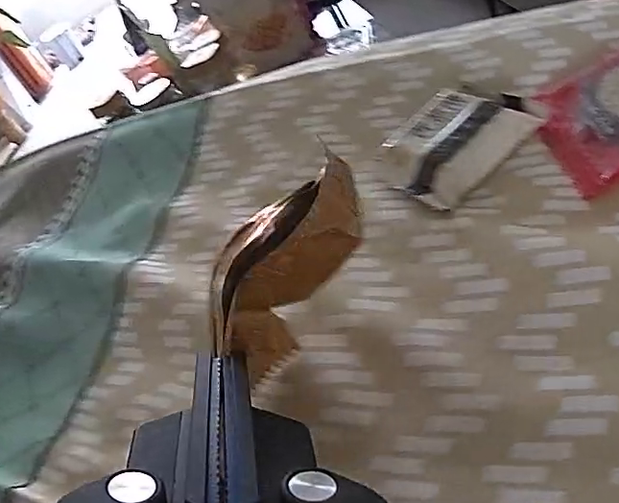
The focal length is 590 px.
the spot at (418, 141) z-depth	222 millimeters.
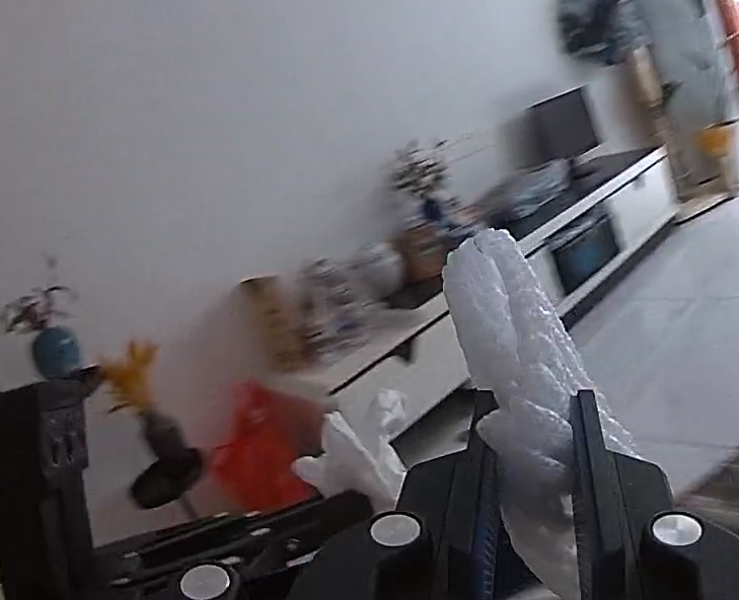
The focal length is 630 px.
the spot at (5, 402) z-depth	206 millimeters.
